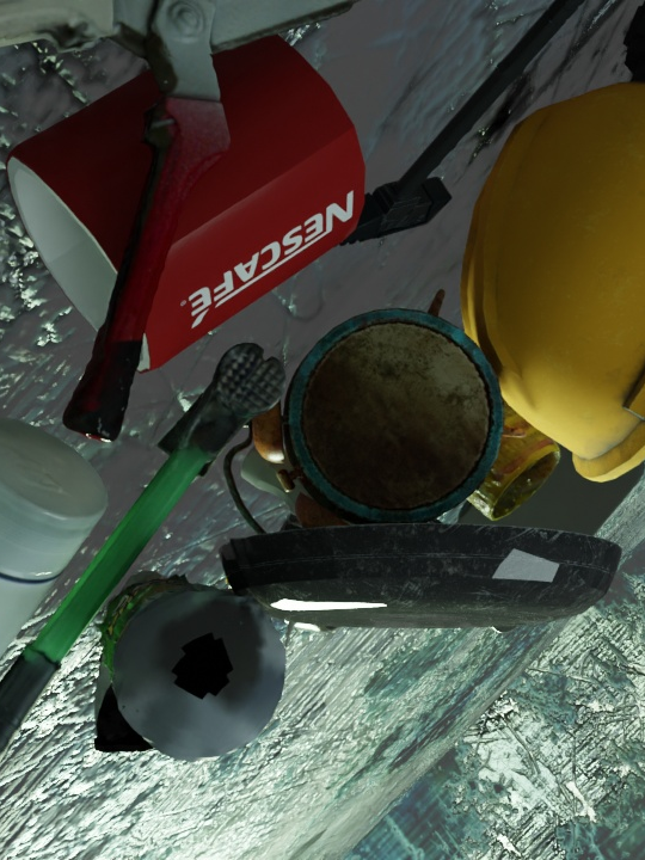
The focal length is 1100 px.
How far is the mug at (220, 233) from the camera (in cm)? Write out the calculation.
Edges: (55, 281), (336, 95)
Physical span across the line of sight ~ 12.4 cm
Apparent span = sqrt((336 - 55)**2 + (281 - 95)**2) = 337 px
Depth = focal length * physical span / apparent span = 1100 * 12.4 / 337 = 40.5 cm
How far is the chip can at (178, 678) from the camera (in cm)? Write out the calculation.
Edges: (100, 666), (286, 666)
Physical span across the line of sight ~ 9.3 cm
Apparent span = 286 - 100 = 186 px
Depth = focal length * physical span / apparent span = 1100 * 9.3 / 186 = 55.0 cm
